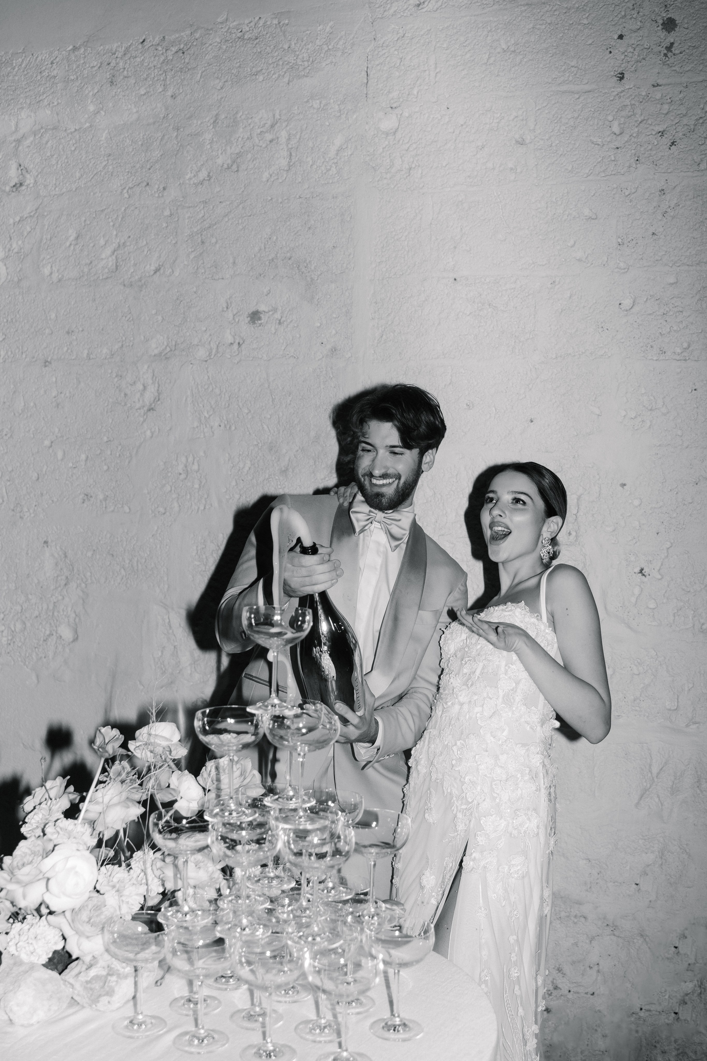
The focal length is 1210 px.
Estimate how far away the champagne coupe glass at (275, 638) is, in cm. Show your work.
Endpoints: (275, 605), (275, 711)
True size: about 15.3 cm
Apparent size = 711 - 605 = 106 px
Depth = focal length * true size / apparent size = 1210 * 15.3 / 106 = 174.7 cm
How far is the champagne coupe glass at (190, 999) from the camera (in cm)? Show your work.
Endpoints: (184, 902), (192, 1015)
True size: about 16.6 cm
Apparent size = sqrt((192 - 184)^2 + (1015 - 902)^2) = 113 px
Depth = focal length * true size / apparent size = 1210 * 16.6 / 113 = 177.8 cm
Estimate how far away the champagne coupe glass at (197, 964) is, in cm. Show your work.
Endpoints: (194, 923), (205, 1053)
True size: about 17.8 cm
Apparent size = sqrt((205 - 194)^2 + (1053 - 923)^2) = 130 px
Depth = focal length * true size / apparent size = 1210 * 17.8 / 130 = 165.7 cm
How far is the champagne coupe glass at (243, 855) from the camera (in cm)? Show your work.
Endpoints: (243, 819), (243, 915)
True size: about 13.0 cm
Apparent size = 915 - 819 = 96 px
Depth = focal length * true size / apparent size = 1210 * 13.0 / 96 = 163.9 cm
